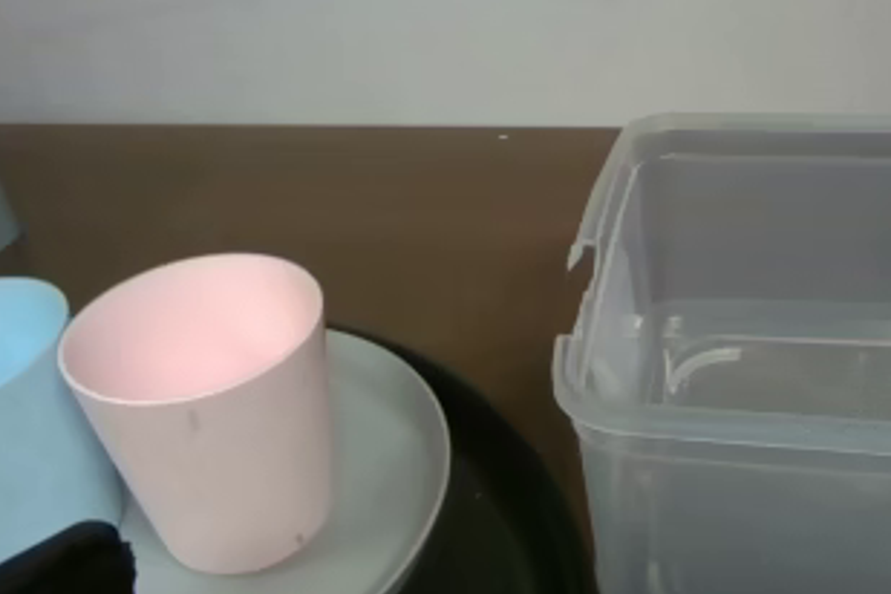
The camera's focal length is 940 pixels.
Is the pink cup narrow enough for a parallel gripper with a 2 in stroke?
[1] Yes
[2] No
2
left or right: which way must the pink cup shift to be centred horizontally in the frame?
[1] left
[2] right
2
